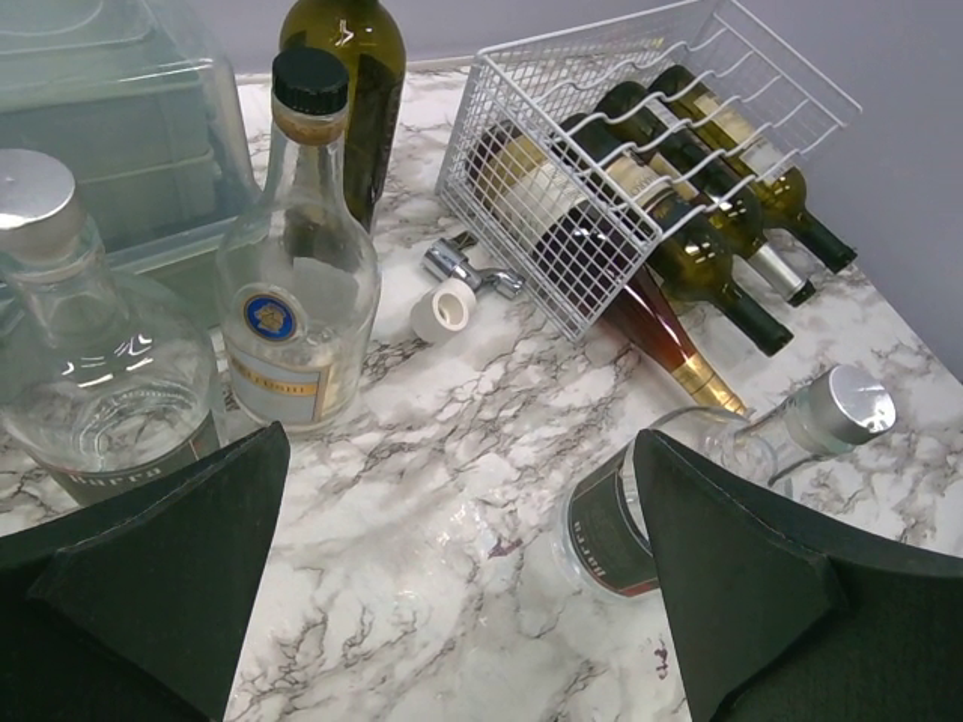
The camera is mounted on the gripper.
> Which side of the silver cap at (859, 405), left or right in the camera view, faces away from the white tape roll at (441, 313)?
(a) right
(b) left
a
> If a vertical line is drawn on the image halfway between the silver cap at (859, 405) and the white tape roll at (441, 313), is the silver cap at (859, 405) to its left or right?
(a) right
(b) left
a
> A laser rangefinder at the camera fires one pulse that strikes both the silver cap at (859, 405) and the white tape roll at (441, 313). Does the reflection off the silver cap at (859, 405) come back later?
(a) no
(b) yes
a
